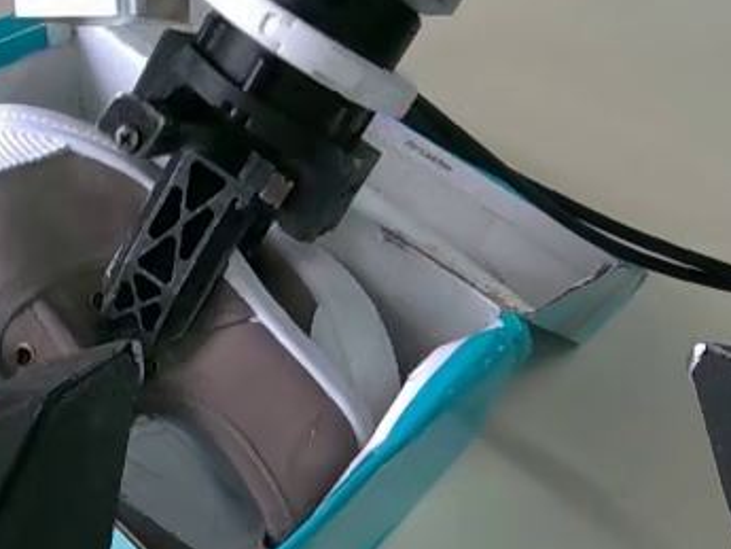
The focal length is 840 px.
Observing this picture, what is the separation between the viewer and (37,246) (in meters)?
0.229

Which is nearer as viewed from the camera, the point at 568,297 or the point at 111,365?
the point at 111,365

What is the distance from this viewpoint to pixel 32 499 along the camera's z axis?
0.069 m

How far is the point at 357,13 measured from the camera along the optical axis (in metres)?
0.197

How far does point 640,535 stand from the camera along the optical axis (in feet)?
0.867

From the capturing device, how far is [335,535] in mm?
199

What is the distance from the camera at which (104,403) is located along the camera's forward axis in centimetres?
9.0

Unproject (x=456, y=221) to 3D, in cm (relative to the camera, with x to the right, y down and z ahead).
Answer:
(3.4, -2.0, 31.7)

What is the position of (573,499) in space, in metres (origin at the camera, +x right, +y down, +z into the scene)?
(0.068, 0.074, 0.270)

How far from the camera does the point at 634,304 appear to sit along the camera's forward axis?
0.330 metres

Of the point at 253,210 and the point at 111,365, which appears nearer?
the point at 111,365

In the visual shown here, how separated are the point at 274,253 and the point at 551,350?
11.9 cm

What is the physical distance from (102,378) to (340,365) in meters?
0.144

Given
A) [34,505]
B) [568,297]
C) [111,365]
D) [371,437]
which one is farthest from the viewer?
[568,297]

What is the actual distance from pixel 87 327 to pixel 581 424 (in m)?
0.169

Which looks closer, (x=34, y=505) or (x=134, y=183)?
(x=34, y=505)

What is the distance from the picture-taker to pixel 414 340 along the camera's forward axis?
0.275 meters

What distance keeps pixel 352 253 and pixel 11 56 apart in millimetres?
135

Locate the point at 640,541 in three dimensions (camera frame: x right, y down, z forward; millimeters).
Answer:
(88, 86, 262)

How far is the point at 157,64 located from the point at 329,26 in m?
0.046

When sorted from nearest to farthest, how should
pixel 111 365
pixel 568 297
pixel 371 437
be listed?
1. pixel 111 365
2. pixel 371 437
3. pixel 568 297

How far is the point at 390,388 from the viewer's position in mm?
243
